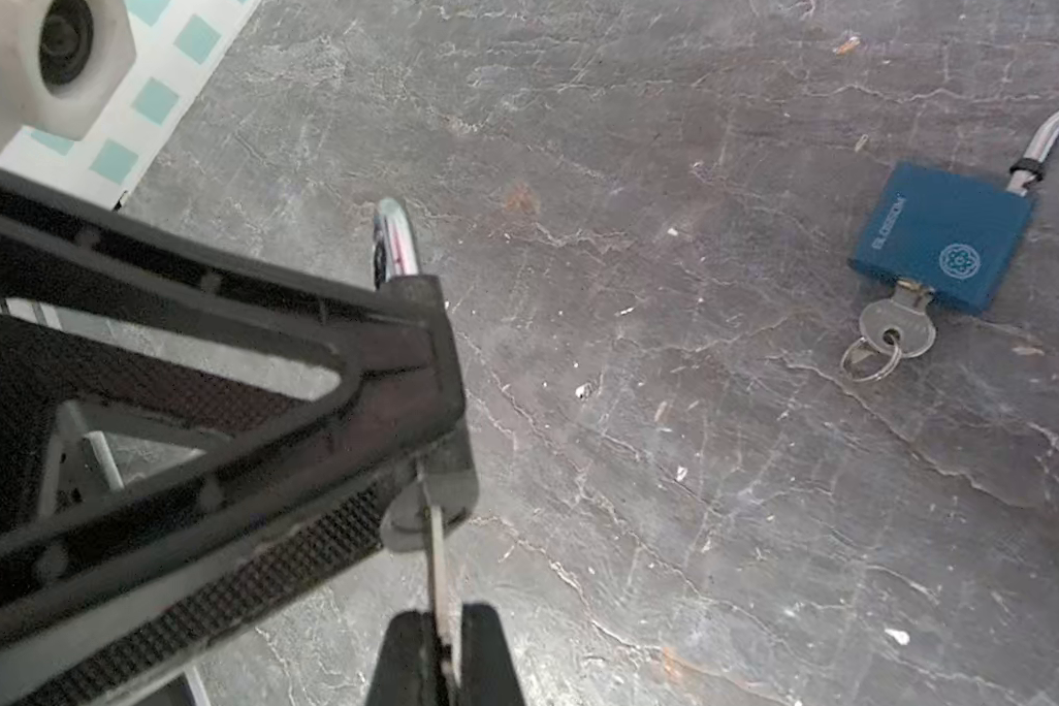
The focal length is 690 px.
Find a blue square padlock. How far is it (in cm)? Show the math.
Location: (942, 231)
Edge pixels: (921, 284), (965, 176)
Size in pixels = sqrt((965 - 921)^2 + (284 - 176)^2) = 117 px
Physical size ≈ 3.5 cm
Distance from the camera = focal length * physical size / size in pixels = 690 * 3.5 / 117 = 20.6 cm
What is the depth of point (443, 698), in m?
0.081
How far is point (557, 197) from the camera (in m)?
0.310
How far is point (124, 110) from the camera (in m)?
0.573
